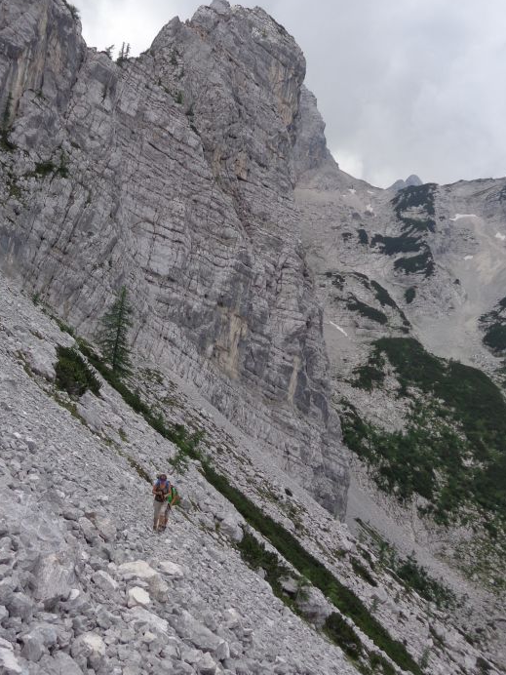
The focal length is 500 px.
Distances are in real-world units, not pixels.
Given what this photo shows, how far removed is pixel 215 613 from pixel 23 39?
59.7m

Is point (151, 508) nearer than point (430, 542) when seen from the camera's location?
Yes

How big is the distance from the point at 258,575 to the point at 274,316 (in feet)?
172

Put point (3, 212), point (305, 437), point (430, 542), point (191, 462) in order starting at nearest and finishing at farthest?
point (191, 462) → point (3, 212) → point (305, 437) → point (430, 542)

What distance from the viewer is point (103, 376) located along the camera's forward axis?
3222 cm

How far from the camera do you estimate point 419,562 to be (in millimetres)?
74885

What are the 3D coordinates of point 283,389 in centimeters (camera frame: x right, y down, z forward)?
(387, 679, 6686)

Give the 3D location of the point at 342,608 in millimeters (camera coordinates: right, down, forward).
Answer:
(5109, 15601, 29932)

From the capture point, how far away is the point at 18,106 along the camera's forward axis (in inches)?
1973

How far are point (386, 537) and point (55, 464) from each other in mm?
73303

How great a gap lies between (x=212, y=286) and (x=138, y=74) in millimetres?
32716

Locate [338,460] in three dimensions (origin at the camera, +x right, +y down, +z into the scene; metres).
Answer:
(12.17, 17.60, 73.44)

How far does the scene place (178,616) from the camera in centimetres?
919

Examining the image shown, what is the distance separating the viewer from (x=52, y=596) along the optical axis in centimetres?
686

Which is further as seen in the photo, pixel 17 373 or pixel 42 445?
pixel 17 373

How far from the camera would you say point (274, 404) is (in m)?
65.4

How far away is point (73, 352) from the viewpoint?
93.1 feet

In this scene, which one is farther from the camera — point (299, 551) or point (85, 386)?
point (299, 551)

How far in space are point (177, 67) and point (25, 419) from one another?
77.2 m

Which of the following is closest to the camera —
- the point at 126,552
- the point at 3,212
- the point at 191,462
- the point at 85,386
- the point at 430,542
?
the point at 126,552

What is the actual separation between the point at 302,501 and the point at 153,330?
22665mm

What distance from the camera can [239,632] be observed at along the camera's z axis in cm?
1138

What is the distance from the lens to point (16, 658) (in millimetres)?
5243
